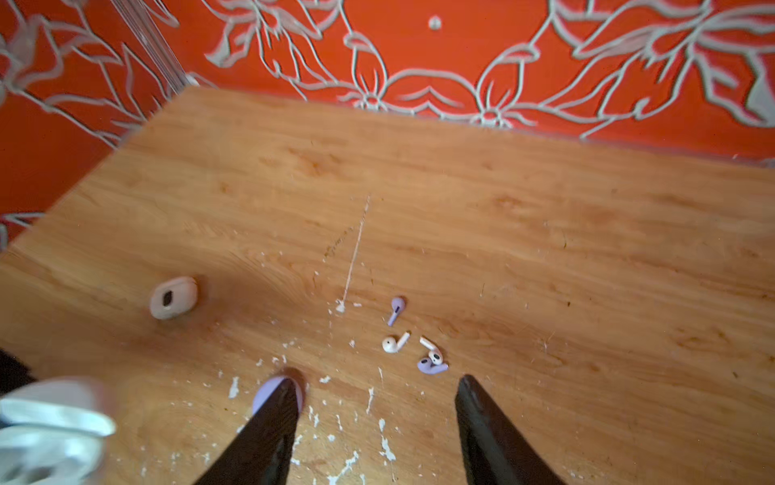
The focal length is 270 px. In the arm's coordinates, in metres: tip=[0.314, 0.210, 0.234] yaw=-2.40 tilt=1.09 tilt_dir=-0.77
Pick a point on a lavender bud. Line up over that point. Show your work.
Lavender bud: pixel (431, 367)
Where the gripper would land: (402, 422)
Offset right in the picture ≈ 0.034 m
Offset up in the picture ≈ 0.046 m
Picture right, in the arm's axes = (cos(yaw), sin(yaw)) = (cos(-2.40), sin(-2.40)) = (-0.737, -0.675)
Picture up, in the arm's axes = (-sin(yaw), cos(yaw)) = (0.675, -0.737)
Move = offset right × picture right + offset up × picture up = 0.034 × (-0.737, -0.675) + 0.046 × (0.675, -0.737) = (0.006, -0.057) m
New position = tip + move = (0.314, 0.210) + (0.006, -0.057) = (0.320, 0.153) m
Distance to move = √(0.006² + (-0.057)²) = 0.057 m
Lined up before moving (within 0.02 m)? 0.057 ≥ 0.02, so no
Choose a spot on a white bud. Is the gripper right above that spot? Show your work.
White bud: pixel (393, 344)
Where the gripper would land: (402, 422)
Offset right in the picture ≈ -0.004 m
Offset up in the picture ≈ 0.069 m
Picture right, in the arm's axes = (cos(yaw), sin(yaw)) = (cos(-2.40), sin(-2.40)) = (-0.737, -0.675)
Picture up, in the arm's axes = (-sin(yaw), cos(yaw)) = (0.675, -0.737)
Move = offset right × picture right + offset up × picture up = -0.004 × (-0.737, -0.675) + 0.069 × (0.675, -0.737) = (0.050, -0.048) m
New position = tip + move = (0.314, 0.210) + (0.050, -0.048) = (0.364, 0.162) m
Distance to move = √(0.050² + (-0.048)²) = 0.069 m
Lined up (within 0.02 m)? 0.069 ≥ 0.02, so no
